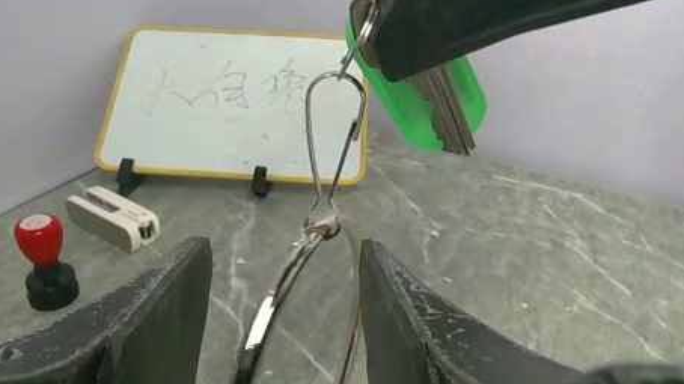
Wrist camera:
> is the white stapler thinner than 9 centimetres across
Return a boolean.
True
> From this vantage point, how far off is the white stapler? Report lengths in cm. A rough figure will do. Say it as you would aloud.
Fifty-six centimetres.
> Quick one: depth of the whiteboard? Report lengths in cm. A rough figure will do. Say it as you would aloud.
Sixty-nine centimetres.
